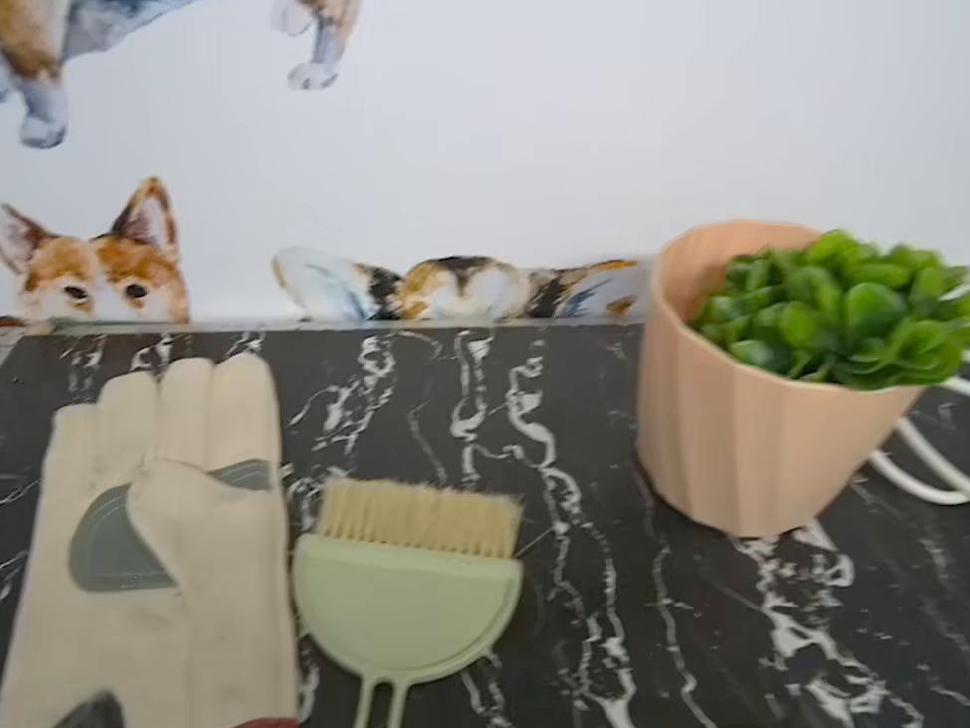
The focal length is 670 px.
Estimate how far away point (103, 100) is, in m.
0.430
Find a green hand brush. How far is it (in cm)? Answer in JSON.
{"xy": [408, 603], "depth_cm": 33.7}
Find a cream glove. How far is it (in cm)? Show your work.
Pixel: (155, 564)
Endpoints: (27, 568), (285, 568)
Apparent size = 285 - 27 = 258 px
Real size ≈ 13.3 cm
Depth = focal length * real size / apparent size = 670 * 13.3 / 258 = 34.5 cm
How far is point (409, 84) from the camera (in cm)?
43.3
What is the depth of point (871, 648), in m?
0.328
